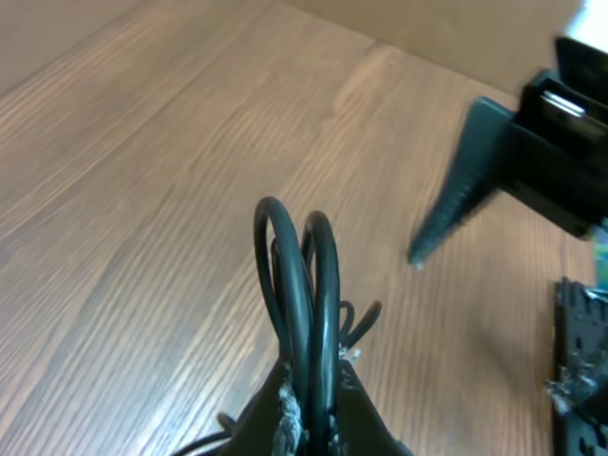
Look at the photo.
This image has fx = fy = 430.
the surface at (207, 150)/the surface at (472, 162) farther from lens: the surface at (207, 150)
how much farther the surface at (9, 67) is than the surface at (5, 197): 7.8 cm
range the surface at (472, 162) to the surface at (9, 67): 59.6 cm
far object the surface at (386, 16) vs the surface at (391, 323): the surface at (386, 16)
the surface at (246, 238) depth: 49.0 cm
